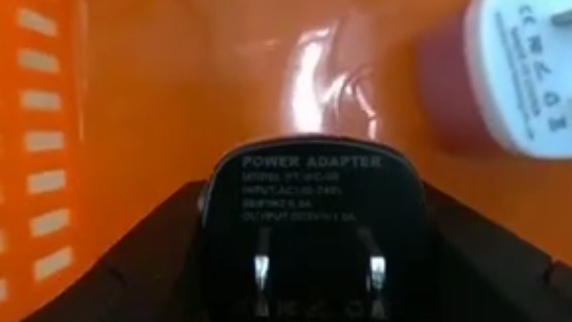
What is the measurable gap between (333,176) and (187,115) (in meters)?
0.050

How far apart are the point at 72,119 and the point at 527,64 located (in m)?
0.079

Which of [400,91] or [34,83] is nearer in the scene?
[34,83]

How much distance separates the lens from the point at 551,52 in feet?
0.312

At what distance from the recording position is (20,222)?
9.9 centimetres

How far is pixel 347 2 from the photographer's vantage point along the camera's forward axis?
124mm

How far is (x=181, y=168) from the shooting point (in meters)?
0.123

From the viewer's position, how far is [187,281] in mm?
77

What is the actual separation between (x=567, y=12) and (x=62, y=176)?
87 millimetres

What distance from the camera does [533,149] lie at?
0.322 ft

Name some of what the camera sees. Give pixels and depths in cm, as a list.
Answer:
- black power adapter [309,249]: 7.9 cm

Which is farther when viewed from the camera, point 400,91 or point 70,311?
point 400,91

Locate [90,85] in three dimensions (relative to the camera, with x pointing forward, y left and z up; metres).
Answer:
(0.120, 0.037, 0.014)

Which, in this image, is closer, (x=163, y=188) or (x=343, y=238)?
(x=343, y=238)

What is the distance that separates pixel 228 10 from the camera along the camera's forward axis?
12.1 cm

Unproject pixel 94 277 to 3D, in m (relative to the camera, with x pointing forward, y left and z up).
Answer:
(0.071, 0.021, -0.013)

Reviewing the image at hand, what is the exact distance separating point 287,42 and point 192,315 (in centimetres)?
6.1

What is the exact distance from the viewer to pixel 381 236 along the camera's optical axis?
0.080 metres
